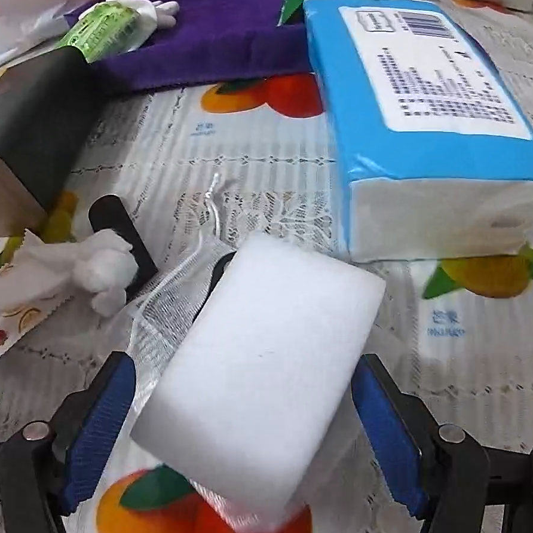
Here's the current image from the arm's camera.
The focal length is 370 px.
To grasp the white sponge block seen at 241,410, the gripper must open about 49 mm.
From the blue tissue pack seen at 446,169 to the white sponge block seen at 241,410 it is 98 mm.
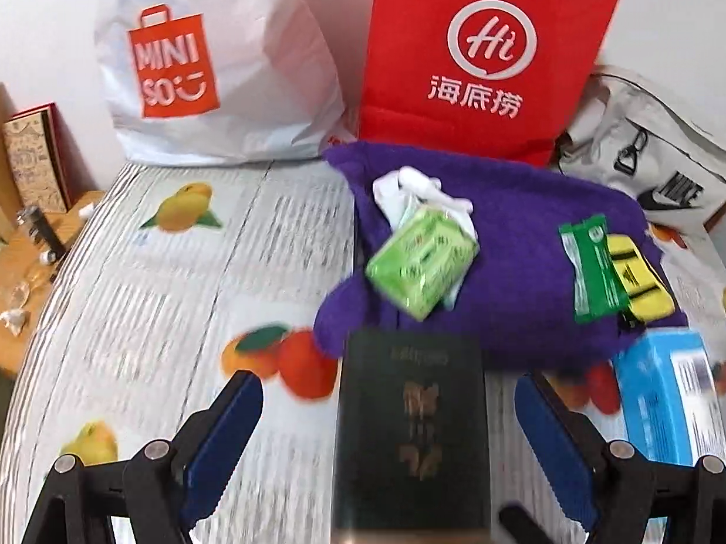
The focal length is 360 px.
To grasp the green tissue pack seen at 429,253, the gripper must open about 76 mm.
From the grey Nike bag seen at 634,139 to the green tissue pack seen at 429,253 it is 328 mm.
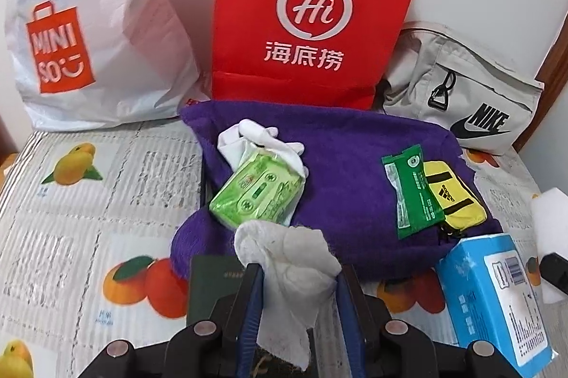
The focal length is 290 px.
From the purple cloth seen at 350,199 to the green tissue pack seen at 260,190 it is 116 mm.
